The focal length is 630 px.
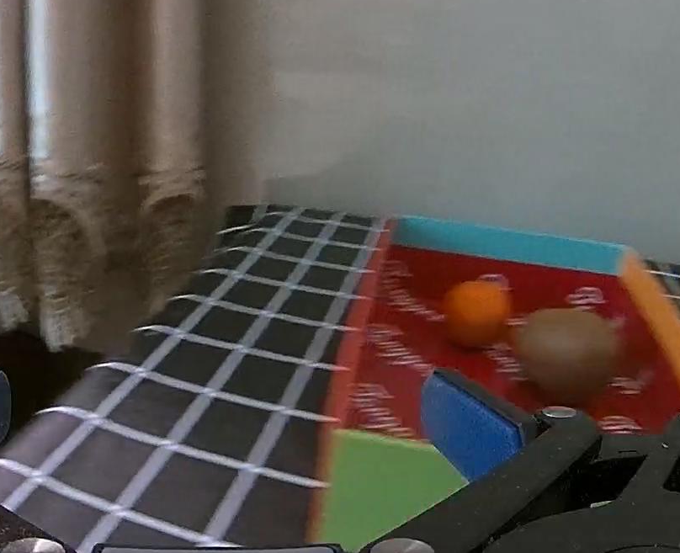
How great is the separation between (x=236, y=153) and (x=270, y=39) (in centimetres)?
12.6

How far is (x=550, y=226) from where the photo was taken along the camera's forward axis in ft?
1.942

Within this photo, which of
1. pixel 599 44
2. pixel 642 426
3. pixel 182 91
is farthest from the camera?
pixel 182 91

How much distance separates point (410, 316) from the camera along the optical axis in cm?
40.4

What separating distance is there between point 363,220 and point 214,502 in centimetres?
38.2

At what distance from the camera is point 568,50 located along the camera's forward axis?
534 mm

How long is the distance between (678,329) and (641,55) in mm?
337

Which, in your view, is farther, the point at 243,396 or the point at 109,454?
the point at 243,396

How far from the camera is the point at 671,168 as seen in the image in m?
0.544

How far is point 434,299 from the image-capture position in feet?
1.395

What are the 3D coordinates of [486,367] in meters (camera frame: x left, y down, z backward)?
(-0.085, 0.052, -0.355)

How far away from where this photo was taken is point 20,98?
49.5 centimetres

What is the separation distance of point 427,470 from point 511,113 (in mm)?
449

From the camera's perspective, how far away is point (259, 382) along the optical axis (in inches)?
12.81

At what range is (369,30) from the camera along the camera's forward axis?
0.571 metres

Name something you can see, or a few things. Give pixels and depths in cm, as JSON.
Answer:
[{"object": "checked black-and-white tablecloth", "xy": [219, 372], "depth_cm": 32.9}, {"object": "small smooth orange", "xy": [474, 313], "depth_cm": 35.8}, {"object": "fuzzy brown kiwi", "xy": [565, 356], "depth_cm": 30.5}]

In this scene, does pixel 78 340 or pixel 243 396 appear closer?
pixel 243 396

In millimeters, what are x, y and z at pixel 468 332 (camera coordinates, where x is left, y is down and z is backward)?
(-75, 33, -360)
